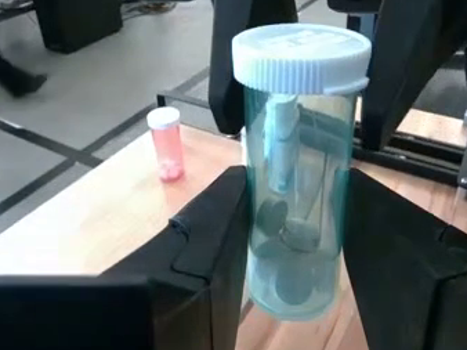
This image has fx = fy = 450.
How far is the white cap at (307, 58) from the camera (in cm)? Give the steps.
Real size ≈ 2.6 cm
Opposite edges: (232, 57), (369, 60)
Size in pixels = √((369 − 232)² + (60 − 57)²) = 137 px
Distance from the camera = focal length × real size / size in pixels = 450 × 2.6 / 137 = 8.5 cm
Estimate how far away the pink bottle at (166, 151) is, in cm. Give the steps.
Real size ≈ 6.5 cm
Opposite edges: (162, 108), (169, 181)
Size in pixels = √((169 − 162)² + (181 − 108)²) = 73 px
Distance from the camera = focal length × real size / size in pixels = 450 × 6.5 / 73 = 40.1 cm
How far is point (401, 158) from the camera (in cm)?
62.8
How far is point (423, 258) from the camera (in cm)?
6.4
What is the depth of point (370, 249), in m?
0.08
